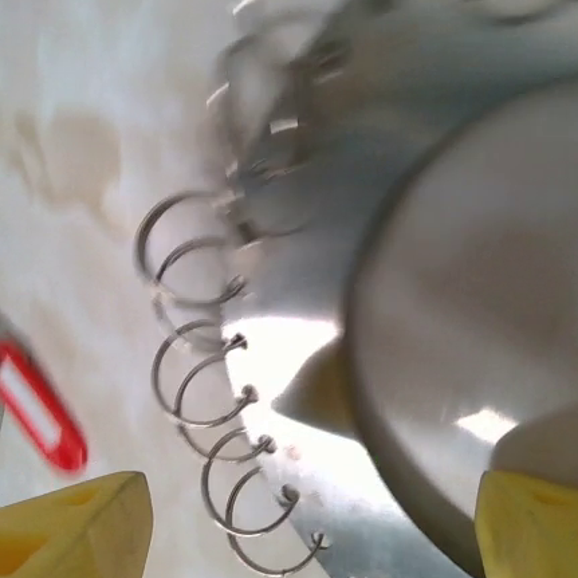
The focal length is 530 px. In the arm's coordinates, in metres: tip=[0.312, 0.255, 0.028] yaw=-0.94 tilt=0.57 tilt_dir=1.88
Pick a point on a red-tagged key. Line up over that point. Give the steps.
Red-tagged key: pixel (14, 378)
Where the gripper would land: (358, 451)
Offset right in the picture: about -0.119 m
Offset up in the picture: about -0.011 m (as if seen from straight overhead; perspective puts the point's pixel above the landing spot)
Picture right, in the arm's axes = (cos(yaw), sin(yaw)) = (cos(-0.94), sin(-0.94)) = (0.590, -0.808)
Picture up, in the arm's axes = (-sin(yaw), cos(yaw)) = (0.808, 0.590)
Move = offset right * picture right + offset up * picture up = -0.119 * (0.590, -0.808) + (-0.011) * (0.808, 0.590) = (-0.079, 0.090) m
Goal = tip + move = (0.312, 0.255) + (-0.079, 0.090) = (0.233, 0.345) m
Length of the move = sqrt((-0.079)^2 + 0.090^2) = 0.120 m
Lined up already (within 0.02 m)? 0.120 >= 0.02, so no
